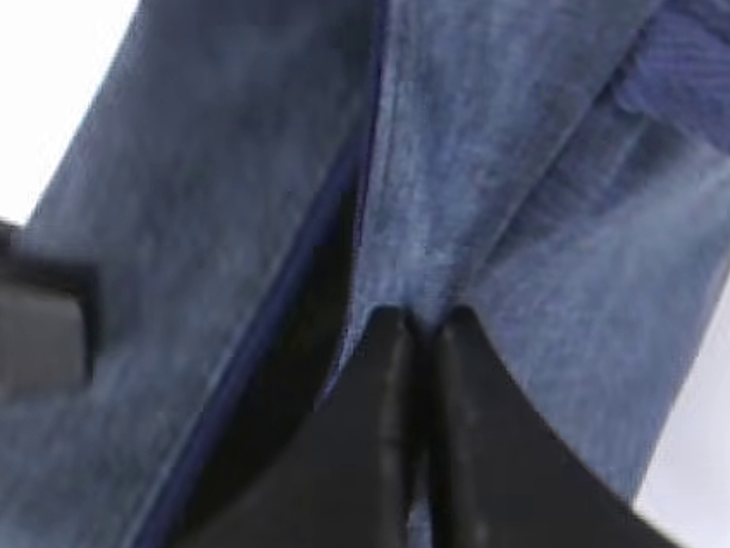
Which has more distance from the camera: pixel (43,92) or pixel (517,28)?
[A] pixel (517,28) [B] pixel (43,92)
Answer:
[B]
Which has more distance from the camera: pixel (655,16) or pixel (472,433)?
[A] pixel (655,16) [B] pixel (472,433)
Answer:
[A]
Which has more distance from the camera: pixel (426,43) or pixel (195,87)?
[A] pixel (426,43) [B] pixel (195,87)
Answer:
[B]
Let me know the depth of pixel (123,205).
[A] 4.7 in [B] 6.8 in [C] 9.8 in
Answer:
[B]
Tell me how far it is between pixel (517,28) and pixel (195,87).
[A] 1.6 in [B] 2.6 in [C] 0.9 in
Answer:
[B]
